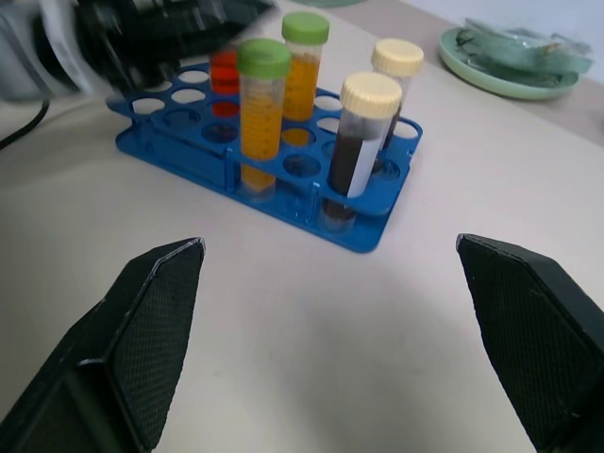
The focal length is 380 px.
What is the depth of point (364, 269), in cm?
27.0
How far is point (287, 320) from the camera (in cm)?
23.4
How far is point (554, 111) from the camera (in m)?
0.481
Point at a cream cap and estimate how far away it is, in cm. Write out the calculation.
Location: (397, 57)
Endpoints: (373, 53), (422, 63)
Apparent size = √((422 − 373)² + (63 − 53)²) = 50 px
Physical size ≈ 3.3 cm
Depth = focal length × physical size ÷ apparent size = 380 × 3.3 ÷ 50 = 25.1 cm
